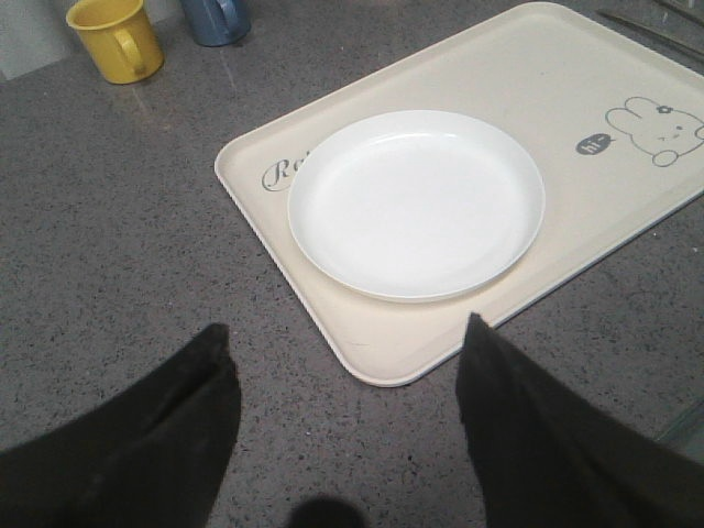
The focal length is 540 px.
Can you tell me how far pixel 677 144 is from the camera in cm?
41.6

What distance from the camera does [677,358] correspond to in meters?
0.31

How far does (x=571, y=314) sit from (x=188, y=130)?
1.197ft

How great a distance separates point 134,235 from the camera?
1.396ft

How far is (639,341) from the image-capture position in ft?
1.06

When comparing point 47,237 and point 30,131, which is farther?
point 30,131

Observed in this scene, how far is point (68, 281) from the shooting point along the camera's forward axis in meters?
0.41

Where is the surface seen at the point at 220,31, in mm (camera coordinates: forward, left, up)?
(576, 140, 221)

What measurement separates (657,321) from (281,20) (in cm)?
48.9

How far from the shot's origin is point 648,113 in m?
0.44

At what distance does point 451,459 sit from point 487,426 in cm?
21.0

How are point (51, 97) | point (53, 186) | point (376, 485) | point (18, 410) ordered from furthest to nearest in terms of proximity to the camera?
point (51, 97) > point (53, 186) > point (18, 410) > point (376, 485)

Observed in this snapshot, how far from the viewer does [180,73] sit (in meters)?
0.57

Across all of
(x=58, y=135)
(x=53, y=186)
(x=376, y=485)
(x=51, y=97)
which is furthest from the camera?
(x=51, y=97)

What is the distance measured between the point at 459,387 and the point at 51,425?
11.86 inches

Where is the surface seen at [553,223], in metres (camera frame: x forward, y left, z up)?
(0.383, -0.142, 0.011)

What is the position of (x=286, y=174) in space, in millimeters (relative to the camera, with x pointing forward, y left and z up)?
(447, 55, 54)

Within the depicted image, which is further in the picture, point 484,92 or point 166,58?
point 166,58

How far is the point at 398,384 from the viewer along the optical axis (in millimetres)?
317

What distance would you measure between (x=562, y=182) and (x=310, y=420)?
252 millimetres

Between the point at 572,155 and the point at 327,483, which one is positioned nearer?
the point at 327,483

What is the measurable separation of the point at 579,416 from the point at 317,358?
0.27 metres

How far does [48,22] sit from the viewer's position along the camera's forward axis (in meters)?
0.59
